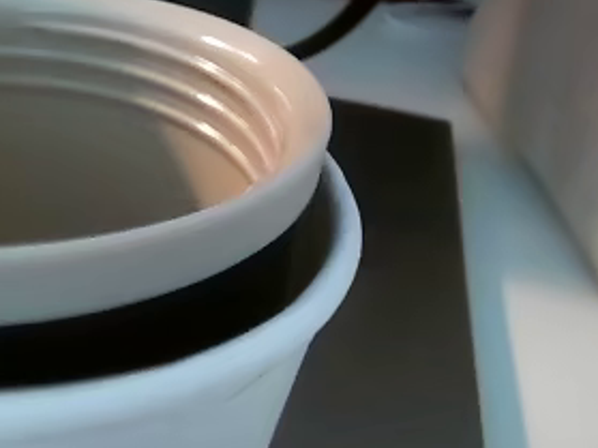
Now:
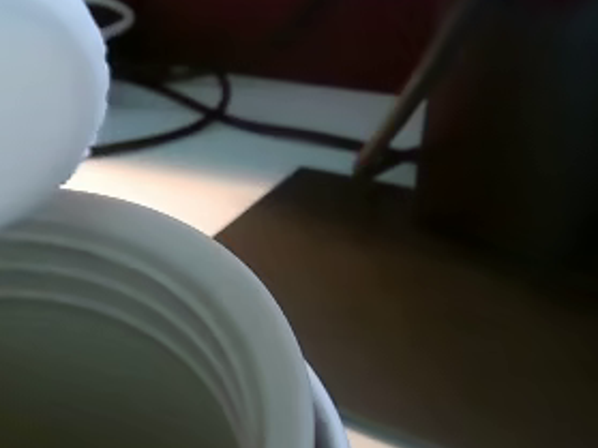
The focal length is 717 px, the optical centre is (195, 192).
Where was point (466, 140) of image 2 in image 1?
out of view
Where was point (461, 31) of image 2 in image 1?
out of view
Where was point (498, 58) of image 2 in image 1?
out of view
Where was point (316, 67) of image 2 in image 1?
out of view
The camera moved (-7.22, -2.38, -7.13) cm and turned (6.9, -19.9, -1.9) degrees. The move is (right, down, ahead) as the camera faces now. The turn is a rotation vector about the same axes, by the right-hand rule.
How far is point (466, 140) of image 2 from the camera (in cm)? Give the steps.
Same point in image 1: out of view, so can't triangulate
Estimated depth ≈ 30.2 cm
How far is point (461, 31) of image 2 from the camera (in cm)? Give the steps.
Same point in image 1: out of view, so can't triangulate
Estimated depth ≈ 23.4 cm
